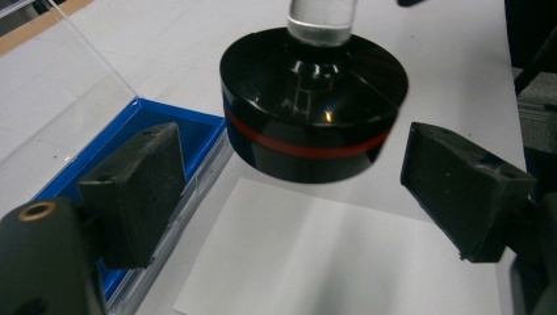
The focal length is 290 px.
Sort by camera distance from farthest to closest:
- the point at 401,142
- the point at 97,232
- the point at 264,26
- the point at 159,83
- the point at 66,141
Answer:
1. the point at 264,26
2. the point at 159,83
3. the point at 66,141
4. the point at 401,142
5. the point at 97,232

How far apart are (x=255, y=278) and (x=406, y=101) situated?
17.2 centimetres

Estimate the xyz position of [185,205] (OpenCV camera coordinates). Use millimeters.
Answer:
(-58, 30, 177)

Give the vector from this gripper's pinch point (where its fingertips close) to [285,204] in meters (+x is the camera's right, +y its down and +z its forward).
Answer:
(0.000, 0.033, 0.068)

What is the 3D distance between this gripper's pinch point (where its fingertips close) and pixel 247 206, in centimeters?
8.1

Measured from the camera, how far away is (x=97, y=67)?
289mm

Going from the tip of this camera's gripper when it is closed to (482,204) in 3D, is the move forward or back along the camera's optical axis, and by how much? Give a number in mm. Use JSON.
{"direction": "back", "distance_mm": 39}

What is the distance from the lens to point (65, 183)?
0.180 meters

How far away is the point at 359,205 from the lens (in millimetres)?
172

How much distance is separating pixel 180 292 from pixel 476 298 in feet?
0.483

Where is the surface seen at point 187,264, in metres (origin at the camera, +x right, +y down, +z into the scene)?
(-0.051, 0.059, 0.157)

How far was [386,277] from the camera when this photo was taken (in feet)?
0.477

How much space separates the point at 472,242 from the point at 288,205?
0.112 meters

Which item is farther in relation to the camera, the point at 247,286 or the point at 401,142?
the point at 401,142

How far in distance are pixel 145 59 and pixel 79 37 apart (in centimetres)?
11.4

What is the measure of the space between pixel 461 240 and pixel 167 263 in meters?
0.143

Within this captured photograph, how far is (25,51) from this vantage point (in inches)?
12.58

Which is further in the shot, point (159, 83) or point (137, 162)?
point (159, 83)

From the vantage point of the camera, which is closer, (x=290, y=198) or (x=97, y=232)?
(x=97, y=232)

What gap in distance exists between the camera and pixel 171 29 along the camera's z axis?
1.074 feet

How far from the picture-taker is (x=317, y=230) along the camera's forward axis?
6.45 inches

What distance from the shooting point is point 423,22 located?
29.3 centimetres

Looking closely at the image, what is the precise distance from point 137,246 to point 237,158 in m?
0.134

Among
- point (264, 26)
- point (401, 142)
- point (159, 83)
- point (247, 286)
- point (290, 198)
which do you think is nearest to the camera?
point (247, 286)

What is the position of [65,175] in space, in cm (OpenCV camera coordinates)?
(-13.8, 1.1, 18.3)

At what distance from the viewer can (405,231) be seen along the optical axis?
0.159m

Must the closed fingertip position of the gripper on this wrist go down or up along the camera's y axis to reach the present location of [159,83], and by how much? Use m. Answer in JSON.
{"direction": "up", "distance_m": 0.064}
